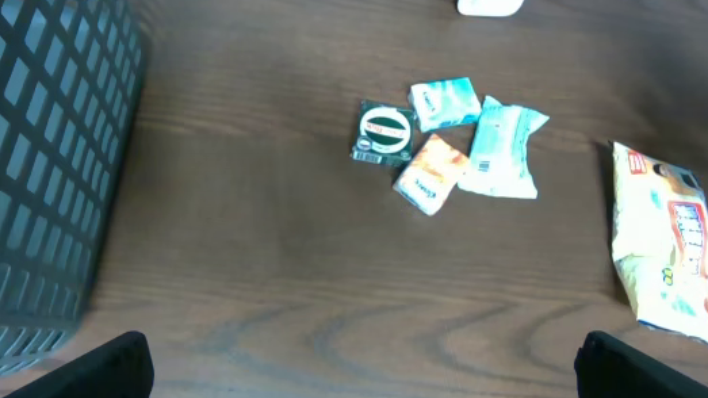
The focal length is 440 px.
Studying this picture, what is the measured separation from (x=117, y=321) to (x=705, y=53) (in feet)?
2.685

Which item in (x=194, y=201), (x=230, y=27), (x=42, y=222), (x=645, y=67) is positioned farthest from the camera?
(x=645, y=67)

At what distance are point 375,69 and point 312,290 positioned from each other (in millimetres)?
275

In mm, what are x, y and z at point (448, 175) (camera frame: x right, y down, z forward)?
(101, -25, 467)

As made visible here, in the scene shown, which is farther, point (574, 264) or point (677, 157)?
point (677, 157)

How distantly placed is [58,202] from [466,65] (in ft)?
1.506

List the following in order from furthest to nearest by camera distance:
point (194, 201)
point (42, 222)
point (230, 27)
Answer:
point (230, 27) → point (194, 201) → point (42, 222)

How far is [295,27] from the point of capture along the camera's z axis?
54.1 cm

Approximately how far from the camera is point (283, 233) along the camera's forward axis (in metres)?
0.451

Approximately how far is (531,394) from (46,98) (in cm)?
47.2

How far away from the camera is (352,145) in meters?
0.495

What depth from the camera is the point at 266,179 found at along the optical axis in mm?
469

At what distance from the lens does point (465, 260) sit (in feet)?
1.525

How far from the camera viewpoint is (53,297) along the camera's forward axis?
31.9 cm

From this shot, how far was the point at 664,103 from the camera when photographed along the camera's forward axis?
1.880ft

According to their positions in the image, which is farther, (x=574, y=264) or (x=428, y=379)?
(x=574, y=264)

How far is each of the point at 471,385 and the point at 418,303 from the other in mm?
92

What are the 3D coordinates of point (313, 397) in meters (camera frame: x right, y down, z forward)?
(-0.037, 0.182, 0.402)

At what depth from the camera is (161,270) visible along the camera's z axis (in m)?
0.424

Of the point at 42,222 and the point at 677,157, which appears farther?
the point at 677,157

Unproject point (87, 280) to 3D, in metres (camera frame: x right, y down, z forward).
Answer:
(-0.230, 0.071, 0.380)

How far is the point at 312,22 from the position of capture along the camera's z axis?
21.55 inches

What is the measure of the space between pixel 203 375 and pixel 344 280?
0.509 feet
